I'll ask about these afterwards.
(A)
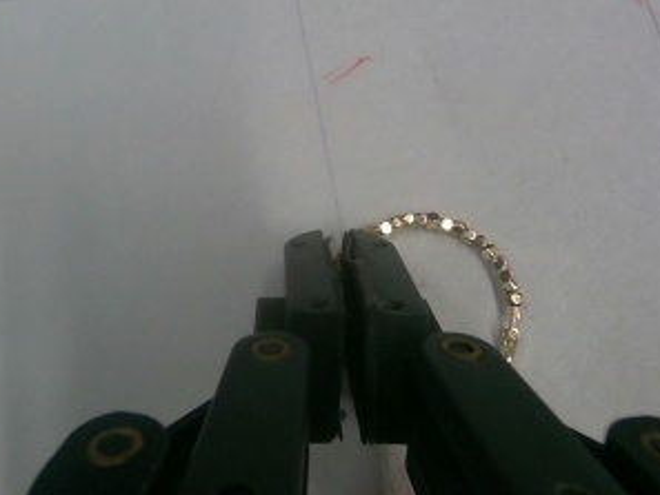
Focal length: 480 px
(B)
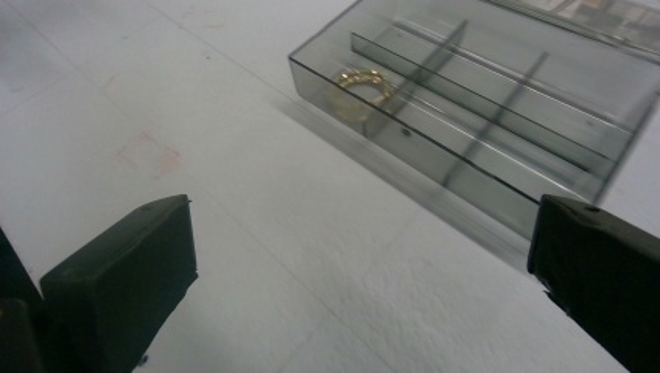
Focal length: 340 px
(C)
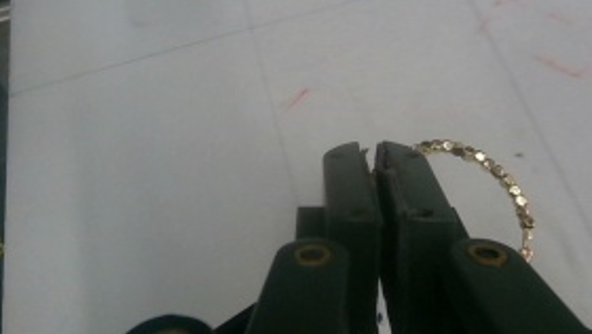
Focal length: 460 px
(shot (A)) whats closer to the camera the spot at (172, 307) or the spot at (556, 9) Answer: the spot at (172, 307)
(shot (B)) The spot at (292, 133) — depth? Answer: 9.4 in
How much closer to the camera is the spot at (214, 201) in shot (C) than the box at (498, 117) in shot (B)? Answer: 2.0 in
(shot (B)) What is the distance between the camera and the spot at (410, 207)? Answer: 8.0 in
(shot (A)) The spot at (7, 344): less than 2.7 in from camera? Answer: nope
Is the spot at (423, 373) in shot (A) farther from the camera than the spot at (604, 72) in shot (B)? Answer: nope
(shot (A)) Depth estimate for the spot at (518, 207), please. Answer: 4.7 in
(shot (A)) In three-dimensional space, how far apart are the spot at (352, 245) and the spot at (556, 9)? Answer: 3.6 in
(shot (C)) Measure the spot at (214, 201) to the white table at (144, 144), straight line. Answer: 1.5 in
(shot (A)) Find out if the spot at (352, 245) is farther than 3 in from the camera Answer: yep
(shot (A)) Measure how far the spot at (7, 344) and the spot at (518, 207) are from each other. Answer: 4.9 in
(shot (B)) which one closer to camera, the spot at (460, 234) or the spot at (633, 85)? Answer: the spot at (460, 234)
